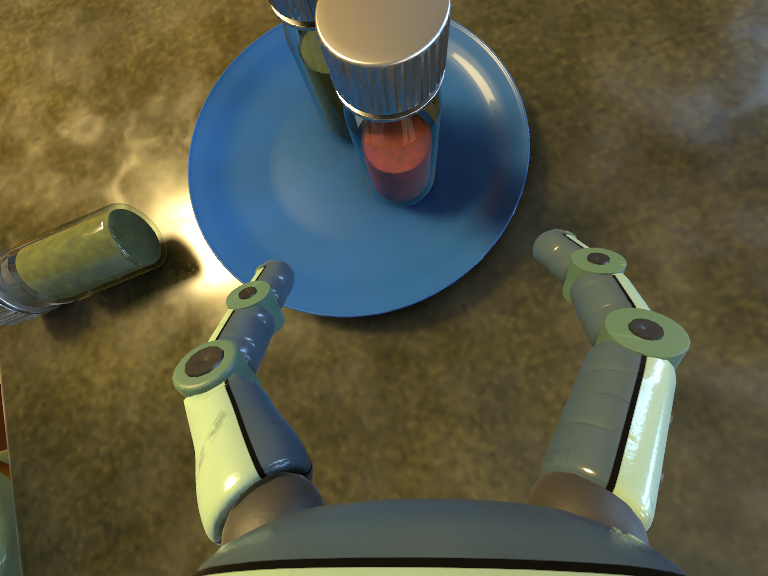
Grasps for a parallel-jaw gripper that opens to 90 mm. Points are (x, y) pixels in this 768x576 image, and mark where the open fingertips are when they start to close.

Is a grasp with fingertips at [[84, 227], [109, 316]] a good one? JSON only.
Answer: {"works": true}

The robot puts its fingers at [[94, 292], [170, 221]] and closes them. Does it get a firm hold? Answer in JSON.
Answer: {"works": false, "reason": "finger_hits_object"}

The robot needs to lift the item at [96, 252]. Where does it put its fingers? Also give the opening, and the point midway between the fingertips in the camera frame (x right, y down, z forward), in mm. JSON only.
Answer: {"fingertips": [[104, 211], [126, 320]], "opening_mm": 77, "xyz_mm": [-169, -15, 196]}

